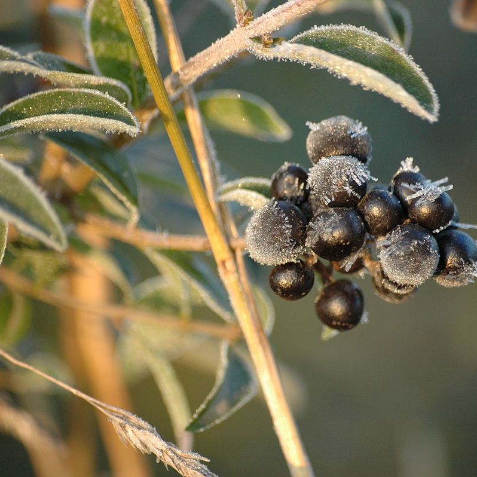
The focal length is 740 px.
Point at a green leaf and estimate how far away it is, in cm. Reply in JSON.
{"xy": [361, 64], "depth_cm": 8.2}
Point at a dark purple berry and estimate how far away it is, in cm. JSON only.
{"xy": [338, 139], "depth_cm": 9.5}
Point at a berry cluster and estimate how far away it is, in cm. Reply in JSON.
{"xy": [357, 228], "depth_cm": 8.9}
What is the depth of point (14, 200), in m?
0.08
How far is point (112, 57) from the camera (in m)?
0.11
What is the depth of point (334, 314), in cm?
9.6
